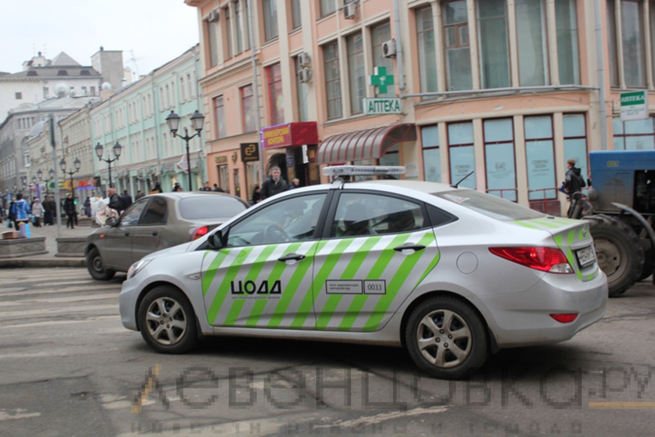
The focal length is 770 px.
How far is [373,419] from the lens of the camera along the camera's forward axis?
502cm

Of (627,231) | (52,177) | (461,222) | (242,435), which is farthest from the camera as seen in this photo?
(52,177)

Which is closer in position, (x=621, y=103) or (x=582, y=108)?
(x=621, y=103)

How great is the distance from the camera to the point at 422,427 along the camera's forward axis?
4820 mm

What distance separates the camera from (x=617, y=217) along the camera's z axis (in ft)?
33.6

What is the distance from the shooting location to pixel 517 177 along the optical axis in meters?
24.6

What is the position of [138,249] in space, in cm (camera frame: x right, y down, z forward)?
(-308, 50, 1255)

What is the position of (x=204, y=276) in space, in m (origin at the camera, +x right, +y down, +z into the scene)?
(-1.10, 0.52, 6.88)

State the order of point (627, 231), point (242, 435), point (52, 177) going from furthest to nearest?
1. point (52, 177)
2. point (627, 231)
3. point (242, 435)

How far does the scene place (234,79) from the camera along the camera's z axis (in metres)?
38.3

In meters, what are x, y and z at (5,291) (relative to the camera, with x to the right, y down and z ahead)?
(-5.57, 1.26, 13.29)

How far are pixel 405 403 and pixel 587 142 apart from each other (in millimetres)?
20897

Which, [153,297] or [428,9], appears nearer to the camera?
[153,297]

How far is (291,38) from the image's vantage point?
3300 cm

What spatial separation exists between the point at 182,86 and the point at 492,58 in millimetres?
30857

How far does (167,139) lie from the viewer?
5656 cm

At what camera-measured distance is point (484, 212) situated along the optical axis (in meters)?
6.00

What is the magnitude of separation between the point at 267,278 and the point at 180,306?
1.01m

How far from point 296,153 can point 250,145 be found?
3666 millimetres

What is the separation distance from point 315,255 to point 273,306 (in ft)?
2.02

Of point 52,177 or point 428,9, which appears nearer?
point 428,9

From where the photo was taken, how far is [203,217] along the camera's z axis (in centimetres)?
1189

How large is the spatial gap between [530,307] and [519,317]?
0.36 feet
